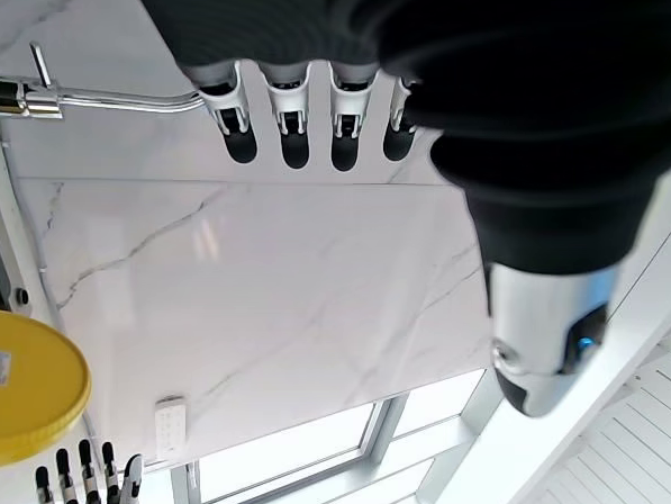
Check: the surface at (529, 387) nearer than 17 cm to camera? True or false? true
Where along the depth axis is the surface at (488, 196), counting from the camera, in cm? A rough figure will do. 6 cm
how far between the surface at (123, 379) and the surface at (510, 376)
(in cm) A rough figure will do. 83 cm
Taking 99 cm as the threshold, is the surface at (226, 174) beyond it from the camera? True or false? false
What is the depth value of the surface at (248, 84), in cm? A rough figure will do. 57 cm
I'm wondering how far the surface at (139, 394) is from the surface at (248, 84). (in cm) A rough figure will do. 67 cm
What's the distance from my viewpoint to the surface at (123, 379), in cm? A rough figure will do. 72 cm
